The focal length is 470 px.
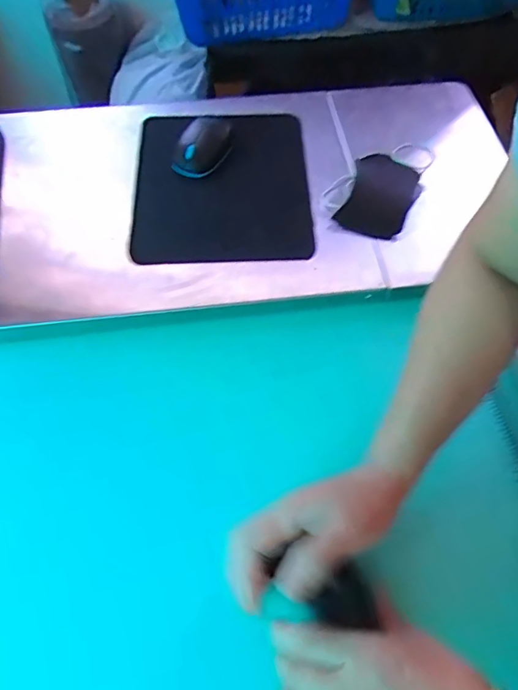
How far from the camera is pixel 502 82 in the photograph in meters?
1.079

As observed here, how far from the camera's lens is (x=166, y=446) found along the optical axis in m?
0.514

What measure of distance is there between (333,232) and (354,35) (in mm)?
648

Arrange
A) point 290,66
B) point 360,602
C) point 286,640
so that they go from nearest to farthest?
1. point 286,640
2. point 360,602
3. point 290,66

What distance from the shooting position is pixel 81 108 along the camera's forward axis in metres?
0.631

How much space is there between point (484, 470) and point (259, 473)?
0.227 m

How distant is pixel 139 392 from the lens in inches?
20.18

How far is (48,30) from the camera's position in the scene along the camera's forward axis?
1.274 m

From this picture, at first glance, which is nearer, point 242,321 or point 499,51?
point 242,321

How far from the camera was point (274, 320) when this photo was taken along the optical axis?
514mm

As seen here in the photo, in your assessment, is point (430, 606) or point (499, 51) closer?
point (430, 606)

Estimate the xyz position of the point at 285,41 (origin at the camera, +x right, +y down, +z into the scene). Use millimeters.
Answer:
(54, -616, 962)

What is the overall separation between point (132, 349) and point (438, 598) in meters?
0.379

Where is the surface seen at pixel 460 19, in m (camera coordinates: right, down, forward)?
(0.417, -0.676, 0.982)

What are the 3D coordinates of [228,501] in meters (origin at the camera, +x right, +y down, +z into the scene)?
(-0.033, 0.169, 0.510)

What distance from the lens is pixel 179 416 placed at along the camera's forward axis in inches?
20.47

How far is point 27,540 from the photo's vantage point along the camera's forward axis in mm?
462

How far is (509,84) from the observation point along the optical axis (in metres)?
1.082

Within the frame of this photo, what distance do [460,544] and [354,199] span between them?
38.3 cm

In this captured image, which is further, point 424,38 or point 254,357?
point 424,38

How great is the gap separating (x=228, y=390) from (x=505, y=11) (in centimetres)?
103.1

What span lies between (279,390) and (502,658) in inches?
12.11

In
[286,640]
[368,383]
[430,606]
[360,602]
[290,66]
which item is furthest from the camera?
[290,66]
